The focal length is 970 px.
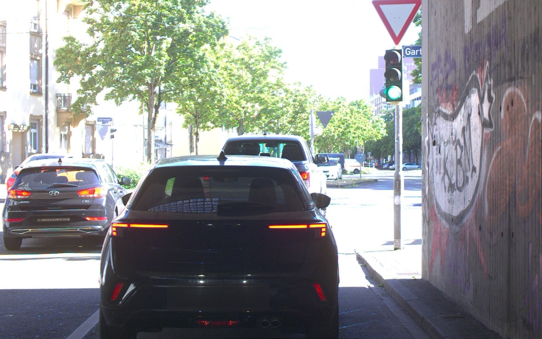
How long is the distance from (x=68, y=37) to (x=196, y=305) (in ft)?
175

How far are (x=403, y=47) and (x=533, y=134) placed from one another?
831 centimetres

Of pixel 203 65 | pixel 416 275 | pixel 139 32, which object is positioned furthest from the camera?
pixel 203 65

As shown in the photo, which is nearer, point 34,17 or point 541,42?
point 541,42

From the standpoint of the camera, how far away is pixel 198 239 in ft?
21.5

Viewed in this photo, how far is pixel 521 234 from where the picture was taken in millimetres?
7354

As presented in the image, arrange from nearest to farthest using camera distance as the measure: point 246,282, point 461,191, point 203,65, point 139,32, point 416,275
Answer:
point 246,282 < point 461,191 < point 416,275 < point 139,32 < point 203,65

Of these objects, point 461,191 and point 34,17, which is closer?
point 461,191

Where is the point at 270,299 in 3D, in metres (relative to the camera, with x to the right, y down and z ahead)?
(0.01, 0.91, 6.64)

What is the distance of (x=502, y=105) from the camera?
7.87 meters

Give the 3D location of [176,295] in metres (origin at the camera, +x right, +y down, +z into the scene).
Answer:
(-0.62, 0.85, 6.46)

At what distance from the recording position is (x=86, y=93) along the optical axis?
199 ft

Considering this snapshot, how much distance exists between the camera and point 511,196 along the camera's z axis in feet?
25.0

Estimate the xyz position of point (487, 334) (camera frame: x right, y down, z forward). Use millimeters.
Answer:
(1821, 1395, 8063)

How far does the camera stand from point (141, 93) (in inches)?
2336

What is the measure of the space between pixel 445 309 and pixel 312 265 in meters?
3.12

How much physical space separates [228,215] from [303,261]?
0.60 m

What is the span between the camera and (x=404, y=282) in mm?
11485

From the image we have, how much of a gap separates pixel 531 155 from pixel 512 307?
126cm

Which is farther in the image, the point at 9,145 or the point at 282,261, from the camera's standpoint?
the point at 9,145

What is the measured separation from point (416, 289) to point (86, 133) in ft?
169

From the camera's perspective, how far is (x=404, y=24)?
1508cm

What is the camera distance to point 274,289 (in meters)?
6.51
